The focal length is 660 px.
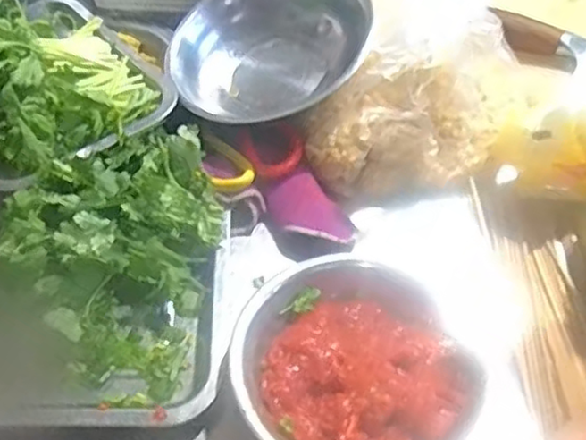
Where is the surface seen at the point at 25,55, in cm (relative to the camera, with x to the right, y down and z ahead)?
(-22.2, -13.7, 53.3)

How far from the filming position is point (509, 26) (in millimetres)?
648

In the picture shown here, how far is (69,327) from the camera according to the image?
1.463 feet

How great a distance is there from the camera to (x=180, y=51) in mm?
622

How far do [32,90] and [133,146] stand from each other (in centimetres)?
10.2

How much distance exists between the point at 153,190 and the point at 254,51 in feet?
0.70

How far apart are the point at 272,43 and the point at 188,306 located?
0.913 feet

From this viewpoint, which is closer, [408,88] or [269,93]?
[408,88]

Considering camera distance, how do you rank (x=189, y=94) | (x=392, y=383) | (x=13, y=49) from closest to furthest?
(x=392, y=383), (x=13, y=49), (x=189, y=94)

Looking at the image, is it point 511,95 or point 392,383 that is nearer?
point 392,383

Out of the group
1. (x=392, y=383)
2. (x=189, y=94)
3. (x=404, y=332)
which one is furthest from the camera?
(x=189, y=94)

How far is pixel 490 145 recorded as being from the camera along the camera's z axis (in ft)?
1.91

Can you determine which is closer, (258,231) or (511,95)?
(258,231)

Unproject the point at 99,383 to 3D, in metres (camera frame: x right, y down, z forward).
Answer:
(-0.136, 0.115, 0.452)

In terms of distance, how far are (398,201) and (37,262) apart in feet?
0.99

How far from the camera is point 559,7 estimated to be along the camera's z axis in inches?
28.49

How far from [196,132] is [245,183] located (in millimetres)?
61

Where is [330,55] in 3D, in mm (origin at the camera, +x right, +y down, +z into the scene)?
(33, -150, 614)

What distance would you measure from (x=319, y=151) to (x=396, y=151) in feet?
0.21

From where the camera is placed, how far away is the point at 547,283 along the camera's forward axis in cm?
51.2

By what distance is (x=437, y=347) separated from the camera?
1.506ft

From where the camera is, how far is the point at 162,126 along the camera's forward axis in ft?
1.81

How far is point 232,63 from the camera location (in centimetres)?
64.1
